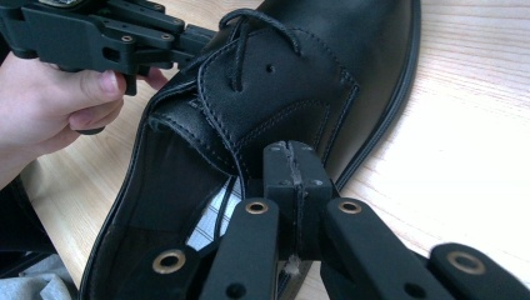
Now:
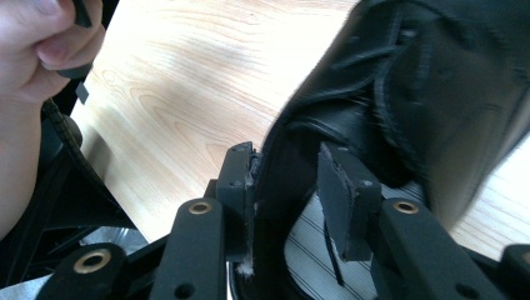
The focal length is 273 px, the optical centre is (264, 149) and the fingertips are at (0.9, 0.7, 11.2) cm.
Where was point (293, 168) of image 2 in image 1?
[180, 178]
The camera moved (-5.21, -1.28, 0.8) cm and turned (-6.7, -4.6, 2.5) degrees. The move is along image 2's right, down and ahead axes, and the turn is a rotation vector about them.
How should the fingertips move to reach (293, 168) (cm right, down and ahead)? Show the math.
Match in image 1: (180, 178)
Lens distortion: small
With the camera's turn undone = (180, 178) rotated by (6.7, 4.6, -2.5) degrees = (205, 149)
Disparity in x = 205 - 293 = -88 px
Pixels from centre = 205 - 264 = -59 px
Depth = (focal length * move right - pixels from centre * move ahead) / disparity = (273 * (-5.21) - (-59) * 0.8) / (-88) = (-1422.33 - (-47.2)) / (-88) = -1375.13 / (-88) = 15.6 cm
Right of the camera = (x - centre x) * depth / focal length = (293 - 264) * 15.6 / 273 = 1.7 cm
Down from the camera = (y - centre y) * depth / focal length = (168 - 149) * 15.6 / 273 = 1.1 cm
From the fingertips = (right, down, depth) - fingertips = (1.7, 1.1, 15.6) - (0.9, 0.7, 11.2) = (0.8, 0.4, 4.4) cm
Would closing now pinch that exact spot? no
